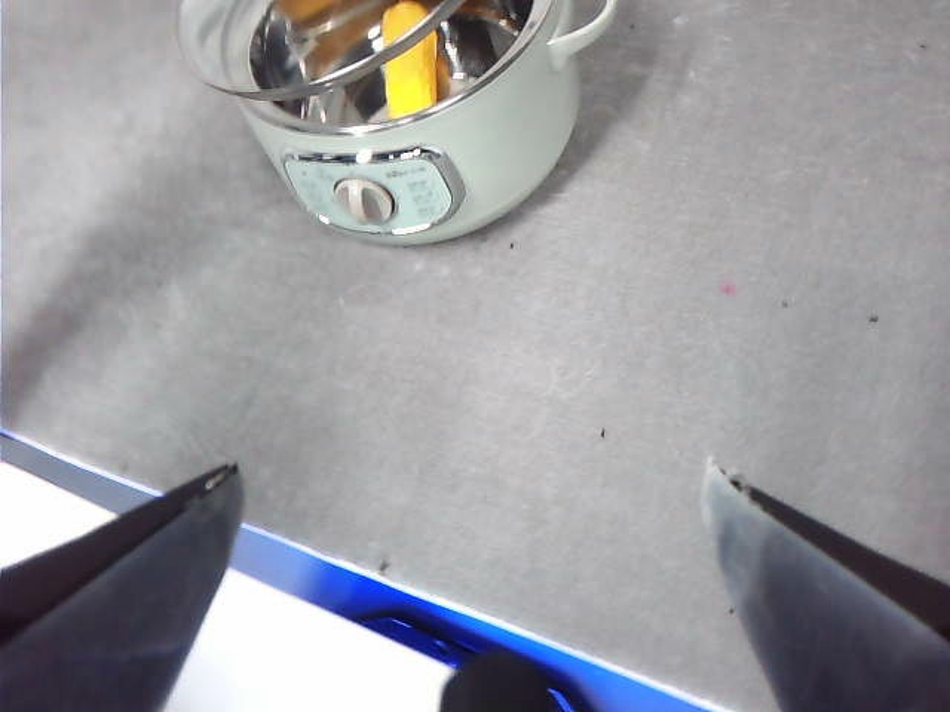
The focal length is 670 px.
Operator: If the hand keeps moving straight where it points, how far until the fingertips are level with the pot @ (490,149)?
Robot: 13.4 in.
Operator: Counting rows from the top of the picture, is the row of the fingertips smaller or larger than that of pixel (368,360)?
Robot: Larger.
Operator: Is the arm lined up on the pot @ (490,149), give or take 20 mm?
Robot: No.
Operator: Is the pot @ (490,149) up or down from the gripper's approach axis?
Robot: Up.
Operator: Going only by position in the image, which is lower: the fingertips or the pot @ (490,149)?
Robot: The fingertips.
